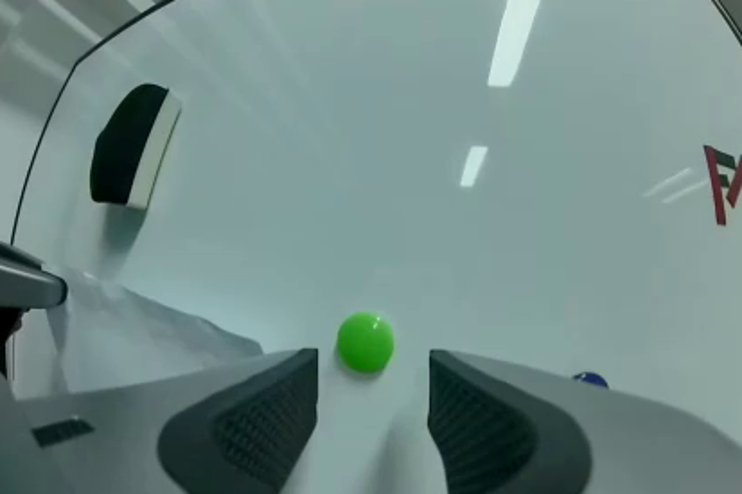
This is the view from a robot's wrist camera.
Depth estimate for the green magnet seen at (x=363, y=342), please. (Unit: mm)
129
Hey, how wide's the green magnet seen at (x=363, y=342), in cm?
2.9
